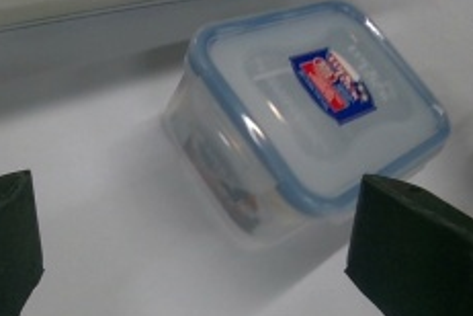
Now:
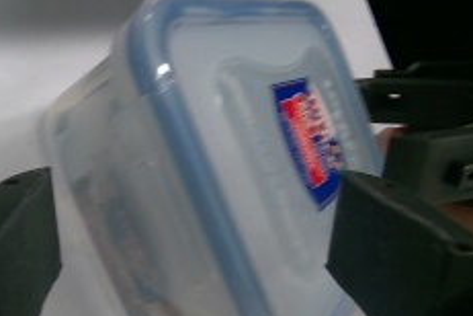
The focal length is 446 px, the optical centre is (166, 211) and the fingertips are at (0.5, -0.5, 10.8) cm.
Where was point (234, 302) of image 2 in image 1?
[269, 170]
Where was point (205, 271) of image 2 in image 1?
[251, 161]
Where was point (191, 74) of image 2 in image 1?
[227, 64]
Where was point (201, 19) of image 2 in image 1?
[232, 33]
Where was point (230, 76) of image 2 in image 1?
[256, 60]
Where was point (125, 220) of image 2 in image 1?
[212, 153]
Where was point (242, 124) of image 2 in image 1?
[267, 83]
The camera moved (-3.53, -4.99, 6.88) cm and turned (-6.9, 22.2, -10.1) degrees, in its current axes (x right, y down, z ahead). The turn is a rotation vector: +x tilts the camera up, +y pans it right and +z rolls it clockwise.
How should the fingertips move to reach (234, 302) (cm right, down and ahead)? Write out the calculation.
In image 1: (269, 170)
Lens distortion: small
With the camera's turn undone = (269, 170) rotated by (6.9, -22.2, 10.1) degrees = (105, 119)
Parallax in y = 119 - 302 = -183 px
Pixels from centre = 119 - 211 = -92 px
Depth = (focal length * move down - pixels from centre * move ahead) / parallax = (446 * (-4.99) - (-92) * 6.88) / (-183) = (-2225.54 - (-632.96)) / (-183) = -1592.58 / (-183) = 8.7 cm
Right of the camera = (x - centre x) * depth / focal length = (234 - 166) * 8.7 / 446 = 1.3 cm
Down from the camera = (y - centre y) * depth / focal length = (302 - 211) * 8.7 / 446 = 1.8 cm
From the fingertips = (right, down, depth) - fingertips = (1.3, 1.8, 8.7) - (0.5, -0.5, 10.8) = (0.8, 2.3, -2.1) cm
Between the fingers? maybe
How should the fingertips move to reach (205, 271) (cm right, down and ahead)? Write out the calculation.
In image 1: (251, 161)
Lens distortion: small
With the camera's turn undone = (251, 161) rotated by (6.9, -22.2, 10.1) degrees = (89, 106)
Parallax in y = 106 - 271 = -165 px
Pixels from centre = 106 - 211 = -105 px
Depth = (focal length * move down - pixels from centre * move ahead) / parallax = (446 * (-4.99) - (-105) * 6.88) / (-165) = (-2225.54 - (-722.4)) / (-165) = -1503.14 / (-165) = 9.1 cm
Right of the camera = (x - centre x) * depth / focal length = (205 - 166) * 9.1 / 446 = 0.8 cm
Down from the camera = (y - centre y) * depth / focal length = (271 - 211) * 9.1 / 446 = 1.2 cm
From the fingertips = (right, down, depth) - fingertips = (0.8, 1.2, 9.1) - (0.5, -0.5, 10.8) = (0.3, 1.7, -1.7) cm
Between the fingers? maybe
